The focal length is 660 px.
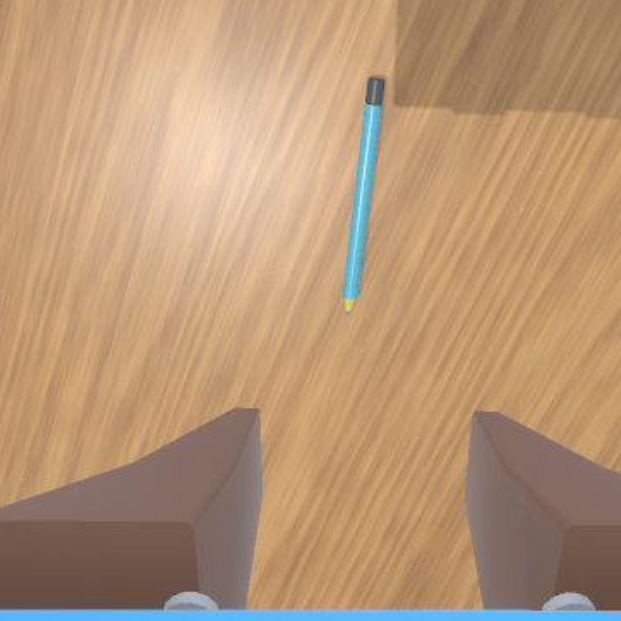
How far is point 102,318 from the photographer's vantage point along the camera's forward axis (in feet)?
1.367

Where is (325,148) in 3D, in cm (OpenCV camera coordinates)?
(0.9, -9.1, 36.9)

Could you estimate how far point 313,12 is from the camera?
344 millimetres

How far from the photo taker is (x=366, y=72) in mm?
353

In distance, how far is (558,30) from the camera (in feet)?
1.108

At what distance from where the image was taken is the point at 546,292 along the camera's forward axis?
0.393 metres

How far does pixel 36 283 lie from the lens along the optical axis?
41.1 cm

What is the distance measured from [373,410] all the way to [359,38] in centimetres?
22.7

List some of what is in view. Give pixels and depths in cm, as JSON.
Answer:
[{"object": "pen", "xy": [362, 189], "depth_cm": 36.7}]

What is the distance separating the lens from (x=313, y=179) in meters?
0.376

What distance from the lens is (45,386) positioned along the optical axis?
1.433 ft

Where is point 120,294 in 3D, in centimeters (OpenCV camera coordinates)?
(-11.3, -1.0, 41.0)
